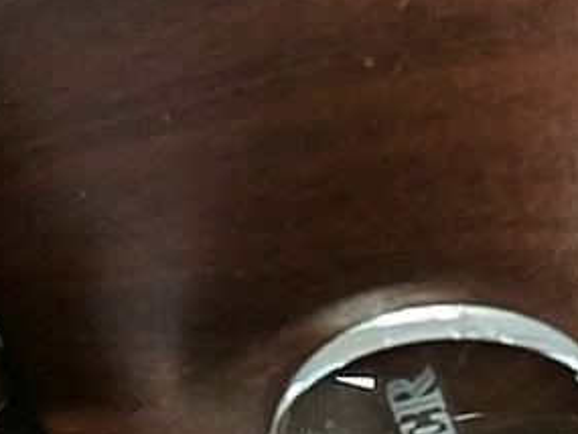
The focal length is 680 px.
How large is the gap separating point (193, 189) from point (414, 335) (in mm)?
39

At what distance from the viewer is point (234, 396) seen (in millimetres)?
113

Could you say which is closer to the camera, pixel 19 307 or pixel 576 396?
pixel 576 396

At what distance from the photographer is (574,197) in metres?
0.09

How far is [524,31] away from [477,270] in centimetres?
3.5

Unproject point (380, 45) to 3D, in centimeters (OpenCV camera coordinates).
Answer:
(1.2, -2.3, 9.0)

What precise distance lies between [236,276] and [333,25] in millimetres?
41

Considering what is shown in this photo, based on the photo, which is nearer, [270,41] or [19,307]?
[270,41]

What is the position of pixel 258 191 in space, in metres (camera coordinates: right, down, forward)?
(-0.004, -0.004, 0.100)

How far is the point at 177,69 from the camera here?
0.10 metres

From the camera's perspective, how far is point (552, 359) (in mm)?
94

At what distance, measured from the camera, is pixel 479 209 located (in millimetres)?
95

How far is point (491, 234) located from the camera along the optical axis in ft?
0.31

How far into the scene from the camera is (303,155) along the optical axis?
0.10m

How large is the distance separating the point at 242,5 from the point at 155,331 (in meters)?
0.06

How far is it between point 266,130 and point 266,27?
0.048 ft

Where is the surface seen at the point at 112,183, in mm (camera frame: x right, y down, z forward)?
(-28, -5, 105)

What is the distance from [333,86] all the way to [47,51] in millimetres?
45

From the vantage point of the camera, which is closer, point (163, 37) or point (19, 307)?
point (163, 37)

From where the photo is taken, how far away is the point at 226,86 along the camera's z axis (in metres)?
0.10

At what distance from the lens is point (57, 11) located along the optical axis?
97mm
